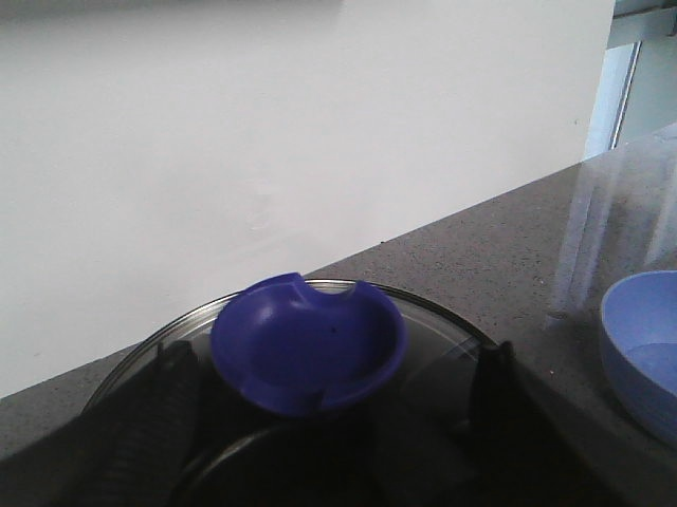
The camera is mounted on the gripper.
Query: side-to-side offset of the bowl at column 638, row 343 from fingertips
(in cm) Round it. Answer in a sentence.
Result: The lateral offset of the bowl at column 638, row 343 from the gripper fingertips is 22 cm to the right.
Query: How far ahead of your fingertips is the bowl at column 638, row 343, counting only the way the gripper faces? (in cm) Round it. Answer in a sentence.
Result: The approach-axis offset between the TCP and the bowl at column 638, row 343 is 22 cm.
